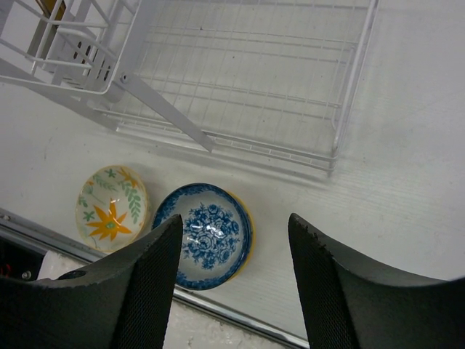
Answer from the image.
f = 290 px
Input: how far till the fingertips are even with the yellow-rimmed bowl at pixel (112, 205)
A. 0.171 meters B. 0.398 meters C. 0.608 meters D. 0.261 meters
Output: A.
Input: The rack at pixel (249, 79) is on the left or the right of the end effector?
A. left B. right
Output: B.
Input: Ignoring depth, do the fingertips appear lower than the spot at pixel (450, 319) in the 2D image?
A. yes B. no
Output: B.
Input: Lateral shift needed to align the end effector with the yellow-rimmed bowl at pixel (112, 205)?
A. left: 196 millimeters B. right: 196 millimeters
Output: A.
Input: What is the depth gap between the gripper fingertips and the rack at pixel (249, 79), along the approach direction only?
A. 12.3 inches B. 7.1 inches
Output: A.
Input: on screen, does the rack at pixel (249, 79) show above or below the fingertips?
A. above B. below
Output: A.
